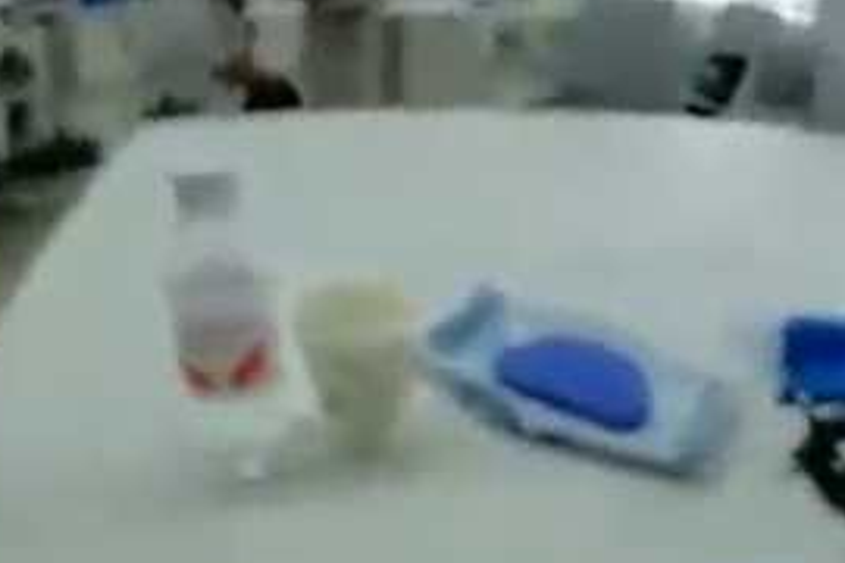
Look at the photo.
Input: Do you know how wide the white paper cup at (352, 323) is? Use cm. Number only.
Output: 5.7
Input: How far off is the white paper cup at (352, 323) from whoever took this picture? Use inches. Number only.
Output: 13.7
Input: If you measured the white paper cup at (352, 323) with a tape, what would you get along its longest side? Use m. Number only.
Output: 0.094
